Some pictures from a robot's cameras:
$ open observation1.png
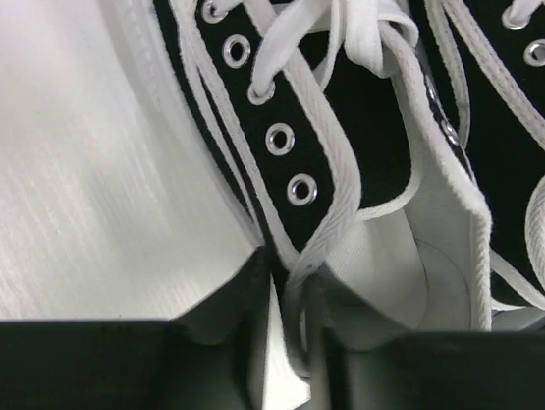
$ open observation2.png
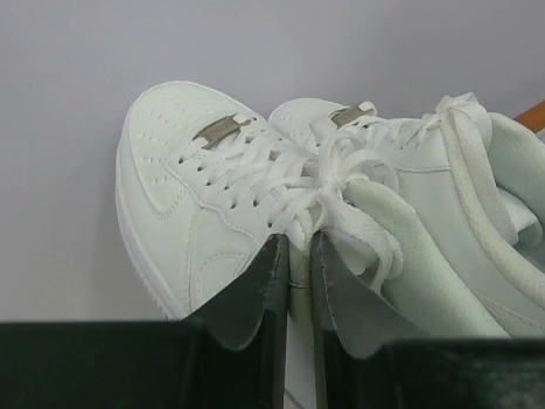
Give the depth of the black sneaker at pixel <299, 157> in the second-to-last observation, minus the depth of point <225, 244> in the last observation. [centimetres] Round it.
-7 cm.
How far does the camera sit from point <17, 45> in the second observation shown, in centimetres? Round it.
26 cm.
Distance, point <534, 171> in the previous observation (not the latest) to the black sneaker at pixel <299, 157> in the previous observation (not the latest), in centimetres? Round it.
8 cm.
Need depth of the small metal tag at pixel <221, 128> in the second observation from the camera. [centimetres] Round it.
23 cm.
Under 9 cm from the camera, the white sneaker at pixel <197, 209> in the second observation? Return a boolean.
False
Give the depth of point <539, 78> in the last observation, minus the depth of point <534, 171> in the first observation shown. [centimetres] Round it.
31 cm.
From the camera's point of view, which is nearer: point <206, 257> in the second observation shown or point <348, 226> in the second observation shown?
Point <348, 226> in the second observation shown.
